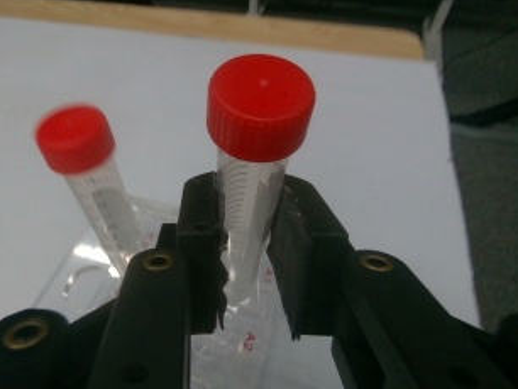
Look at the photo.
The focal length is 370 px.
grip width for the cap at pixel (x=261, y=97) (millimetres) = 16
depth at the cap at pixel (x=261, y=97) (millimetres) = 55
